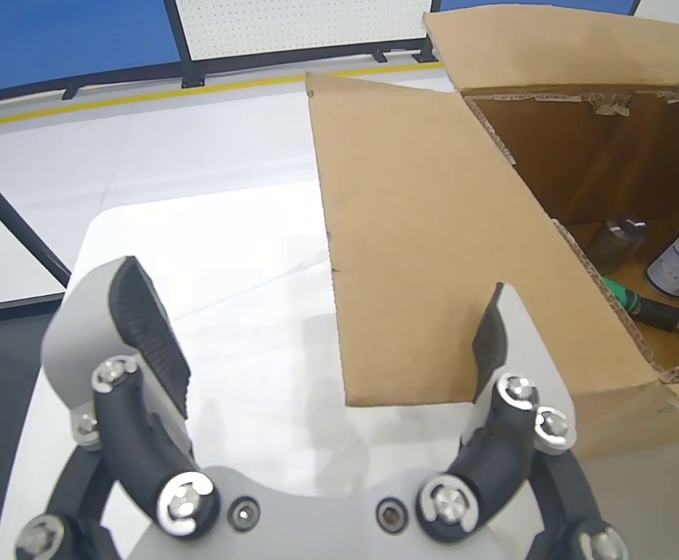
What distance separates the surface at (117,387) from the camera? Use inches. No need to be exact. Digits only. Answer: 3
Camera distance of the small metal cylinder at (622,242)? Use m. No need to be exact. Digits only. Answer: 0.32
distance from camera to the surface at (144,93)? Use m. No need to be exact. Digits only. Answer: 1.92
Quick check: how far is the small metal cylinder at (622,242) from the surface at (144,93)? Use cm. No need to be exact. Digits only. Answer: 237
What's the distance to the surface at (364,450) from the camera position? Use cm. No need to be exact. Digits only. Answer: 27
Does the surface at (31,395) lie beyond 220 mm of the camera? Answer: Yes.
